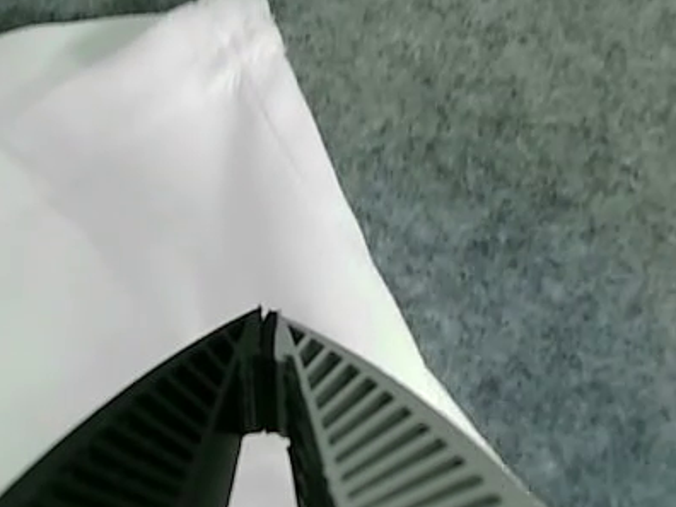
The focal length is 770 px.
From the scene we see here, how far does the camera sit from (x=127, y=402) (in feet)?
0.344

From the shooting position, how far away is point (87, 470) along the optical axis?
0.091 meters

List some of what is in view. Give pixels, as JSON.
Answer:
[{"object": "white shirt", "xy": [23, 251]}]

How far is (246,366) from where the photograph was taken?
4.84 inches

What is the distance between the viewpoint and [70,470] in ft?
0.297

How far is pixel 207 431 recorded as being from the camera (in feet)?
0.341

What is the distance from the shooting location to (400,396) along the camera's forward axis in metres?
0.107

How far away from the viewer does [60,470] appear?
90 millimetres

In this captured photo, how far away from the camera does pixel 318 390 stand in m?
0.108
